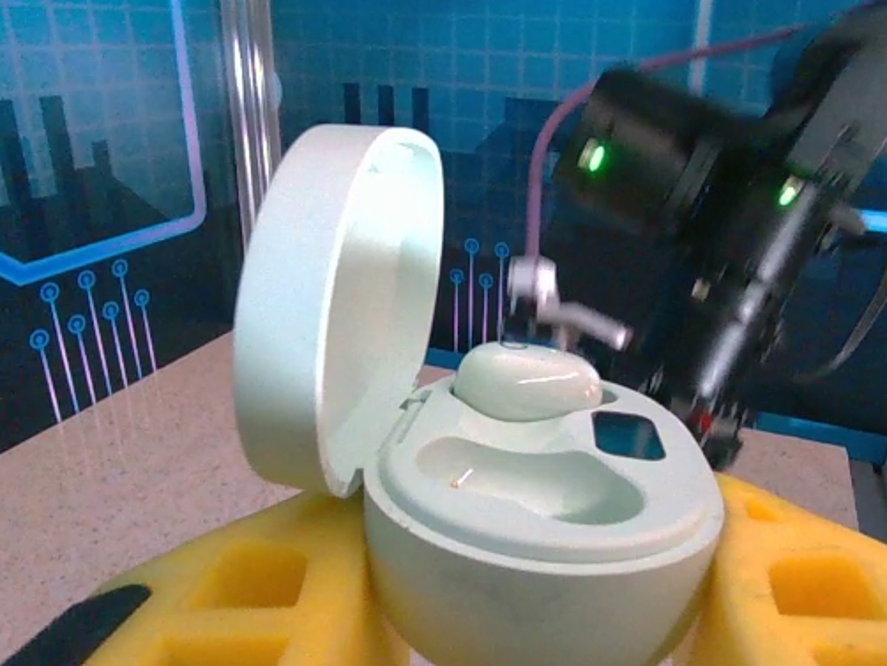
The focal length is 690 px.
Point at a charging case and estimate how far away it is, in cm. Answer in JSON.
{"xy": [522, 562], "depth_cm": 6.6}
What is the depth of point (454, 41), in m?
0.709
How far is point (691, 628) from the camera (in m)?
0.077
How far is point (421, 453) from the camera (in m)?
0.082
